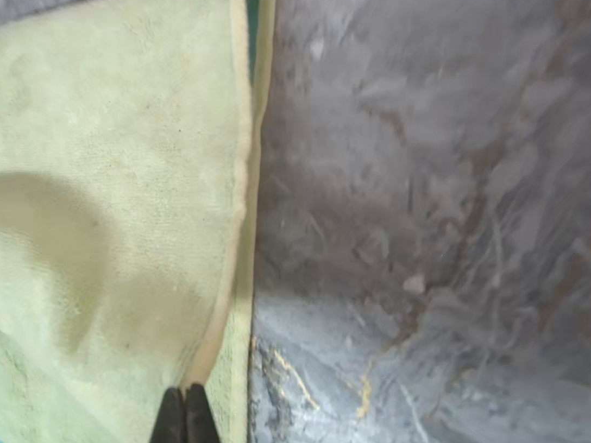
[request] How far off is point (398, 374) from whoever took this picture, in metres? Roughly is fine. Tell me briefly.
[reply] From the viewpoint of this photo, point (398, 374) is 0.15 m away.
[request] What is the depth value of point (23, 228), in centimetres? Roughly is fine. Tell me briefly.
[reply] Looking through the camera, point (23, 228) is about 15 cm away.
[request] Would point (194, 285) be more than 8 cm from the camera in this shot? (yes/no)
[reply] Yes
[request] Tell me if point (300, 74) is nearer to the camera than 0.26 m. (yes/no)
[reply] Yes
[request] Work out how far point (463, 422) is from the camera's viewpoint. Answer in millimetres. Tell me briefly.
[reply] In camera coordinates, point (463, 422) has a depth of 143 mm.
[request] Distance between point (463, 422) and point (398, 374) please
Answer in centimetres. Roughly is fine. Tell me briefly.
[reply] distance from point (463, 422) to point (398, 374) is roughly 2 cm
